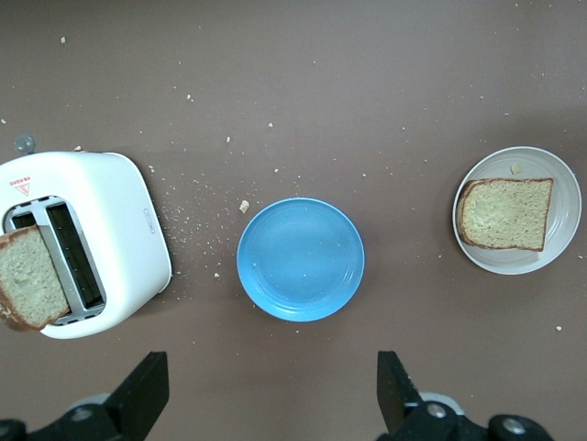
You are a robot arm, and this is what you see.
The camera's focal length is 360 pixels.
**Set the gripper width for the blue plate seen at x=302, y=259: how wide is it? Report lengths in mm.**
Approximately 198 mm

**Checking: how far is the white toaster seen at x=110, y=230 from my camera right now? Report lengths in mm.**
Approximately 418 mm

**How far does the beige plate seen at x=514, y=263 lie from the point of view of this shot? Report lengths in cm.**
Approximately 55.9 cm

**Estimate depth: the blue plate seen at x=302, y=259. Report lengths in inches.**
Approximately 22.4 in

